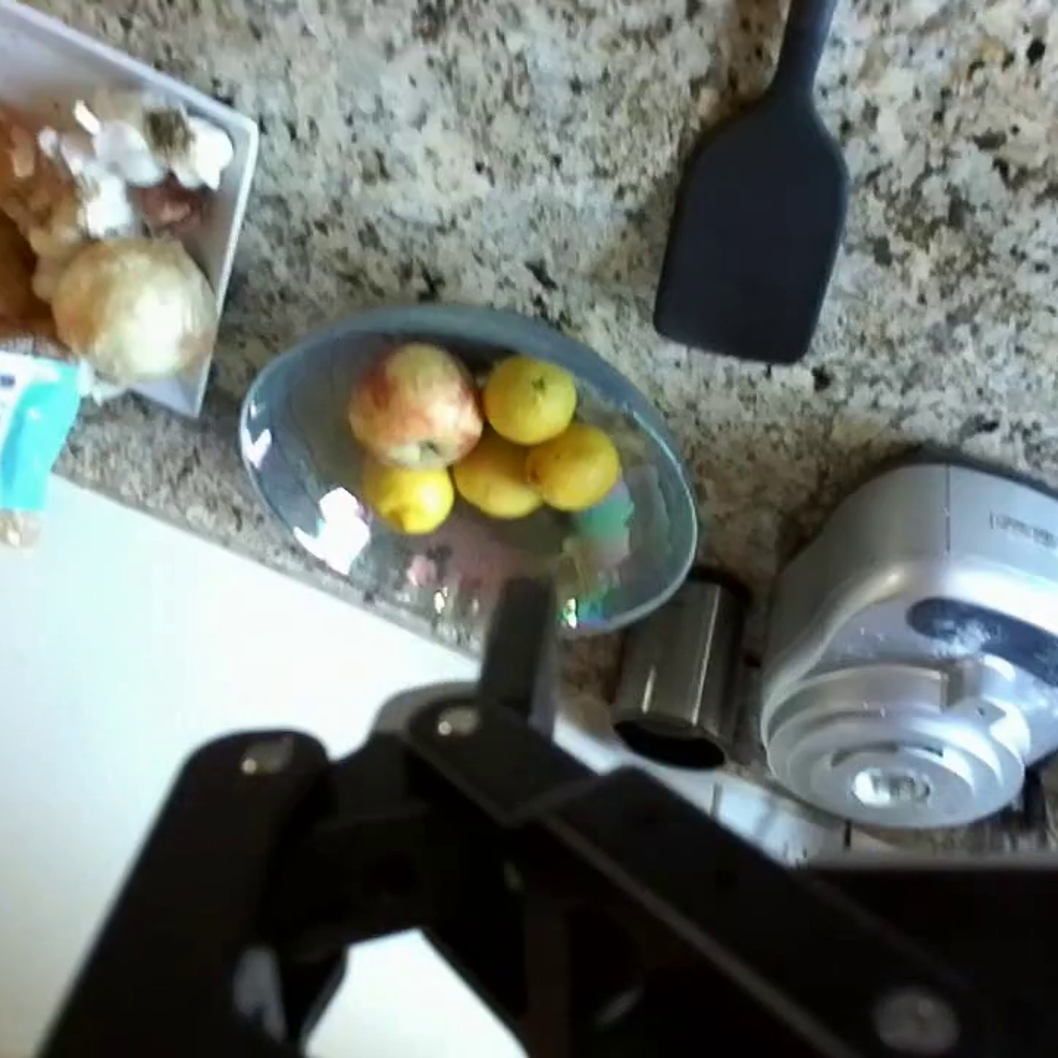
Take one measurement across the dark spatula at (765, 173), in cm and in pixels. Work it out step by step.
True size ~ 8.5 cm
Edges: (692, 155), (847, 194)
Size in the image = sqrt((847 - 692)**2 + (194 - 155)**2) = 160 px
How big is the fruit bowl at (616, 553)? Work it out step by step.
True size ~ 28.5 cm
Edges: (306, 340), (652, 609)
Size in the image = sqrt((652 - 306)**2 + (609 - 340)**2) = 438 px
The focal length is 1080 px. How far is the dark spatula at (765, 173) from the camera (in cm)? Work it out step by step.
Distance from the camera = focal length * true size / size in the image = 1080 * 8.5 / 160 = 57.4 cm
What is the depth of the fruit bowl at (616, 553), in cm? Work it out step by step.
Distance from the camera = focal length * true size / size in the image = 1080 * 28.5 / 438 = 70.3 cm
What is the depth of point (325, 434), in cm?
72.6
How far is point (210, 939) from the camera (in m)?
0.084
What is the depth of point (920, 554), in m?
0.638
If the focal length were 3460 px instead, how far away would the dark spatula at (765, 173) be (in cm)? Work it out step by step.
Distance from the camera = focal length * true size / size in the image = 3460 * 8.5 / 160 = 183.8 cm
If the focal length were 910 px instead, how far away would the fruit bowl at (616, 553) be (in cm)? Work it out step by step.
Distance from the camera = focal length * true size / size in the image = 910 * 28.5 / 438 = 59.2 cm
